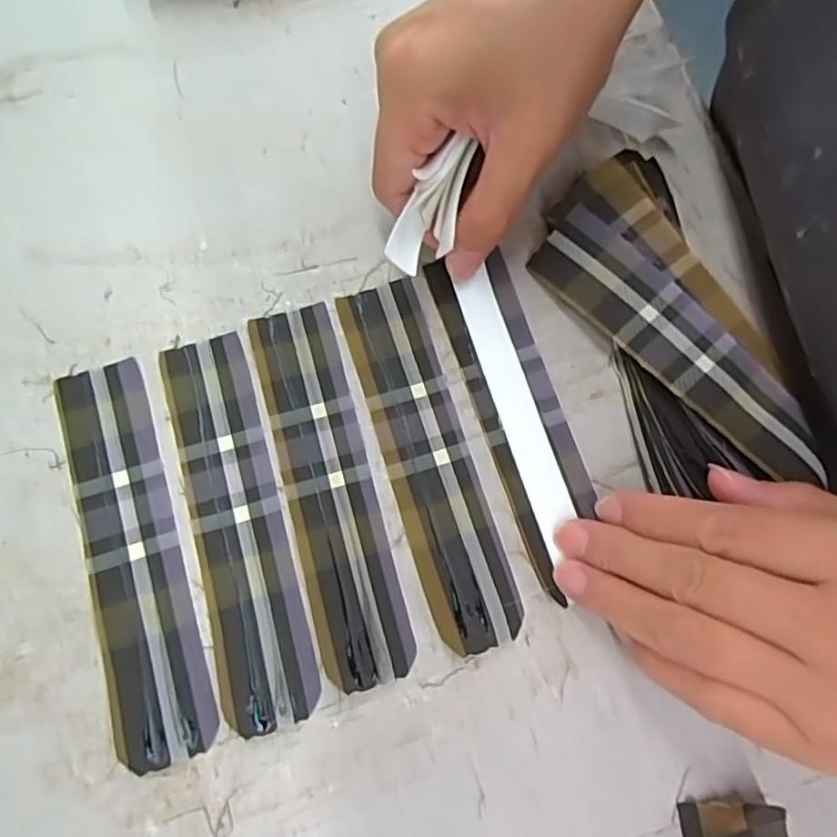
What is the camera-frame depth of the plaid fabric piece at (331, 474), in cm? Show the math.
Opposite edges: (289, 315), (378, 683)
Physical size across the line of sight ~ 14.0 cm
Size in the image = sqrt((378 - 289)**2 + (683 - 315)**2) = 379 px
Focal length ~ 640 px
Distance from the camera = focal length * physical size / size in the image = 640 * 14.0 / 379 = 23.6 cm
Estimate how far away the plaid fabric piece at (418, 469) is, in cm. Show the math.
Opposite edges: (370, 290), (490, 647)
Physical size across the line of sight ~ 14.1 cm
Size in the image = sqrt((490 - 370)**2 + (647 - 290)**2) = 377 px
Distance from the camera = focal length * physical size / size in the image = 640 * 14.1 / 377 = 23.9 cm
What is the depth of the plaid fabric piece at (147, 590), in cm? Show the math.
Opposite edges: (86, 370), (172, 762)
Physical size across the line of sight ~ 14.2 cm
Size in the image = sqrt((172 - 86)**2 + (762 - 370)**2) = 401 px
Distance from the camera = focal length * physical size / size in the image = 640 * 14.2 / 401 = 22.7 cm
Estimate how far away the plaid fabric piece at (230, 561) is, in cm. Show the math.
Opposite edges: (202, 344), (279, 727)
Physical size across the line of sight ~ 14.0 cm
Size in the image = sqrt((279 - 202)**2 + (727 - 344)**2) = 391 px
Distance from the camera = focal length * physical size / size in the image = 640 * 14.0 / 391 = 22.9 cm
